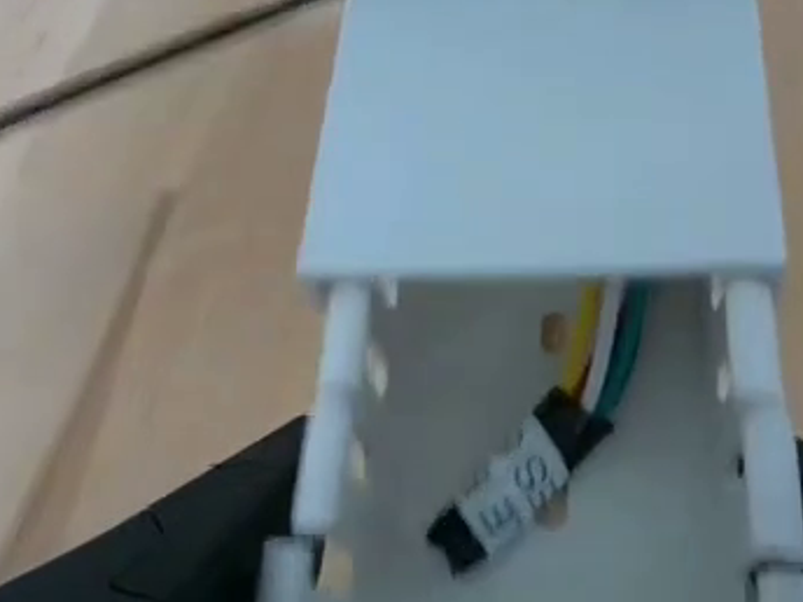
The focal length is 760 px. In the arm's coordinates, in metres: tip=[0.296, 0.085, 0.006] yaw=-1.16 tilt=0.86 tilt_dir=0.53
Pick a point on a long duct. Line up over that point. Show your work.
Long duct: pixel (533, 178)
Spot straight below the gripper: (543, 473)
Gap right in the image: about 0.003 m
Gap up in the image: about 0.024 m
Image right, in the arm's axes = (cos(yaw), sin(yaw)) = (cos(-1.16), sin(-1.16)) = (0.399, -0.917)
Image up, in the arm's axes = (-sin(yaw), cos(yaw)) = (0.917, 0.399)
Move = gap right * image right + gap up * image up = 0.003 * (0.399, -0.917) + 0.024 * (0.917, 0.399) = (0.023, 0.007) m
Target = tip + move = (0.296, 0.085) + (0.023, 0.007) = (0.319, 0.092) m
Distance to move = sqrt(0.023^2 + 0.007^2) = 0.024 m
Lined up already (within 0.02 m)? 0.024 >= 0.02, so no
